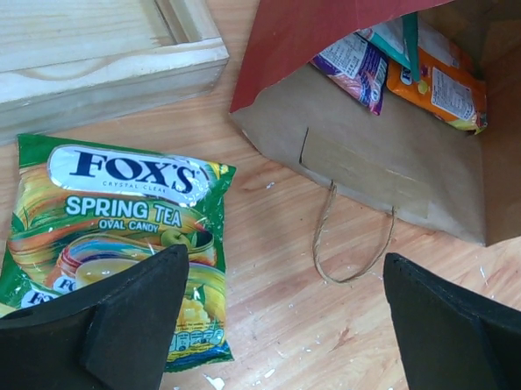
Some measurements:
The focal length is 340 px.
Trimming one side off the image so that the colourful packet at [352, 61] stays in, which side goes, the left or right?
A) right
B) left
B)
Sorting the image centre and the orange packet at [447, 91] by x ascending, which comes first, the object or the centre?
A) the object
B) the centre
B)
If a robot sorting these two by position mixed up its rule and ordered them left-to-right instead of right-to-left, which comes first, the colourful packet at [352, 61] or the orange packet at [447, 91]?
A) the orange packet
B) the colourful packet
B)
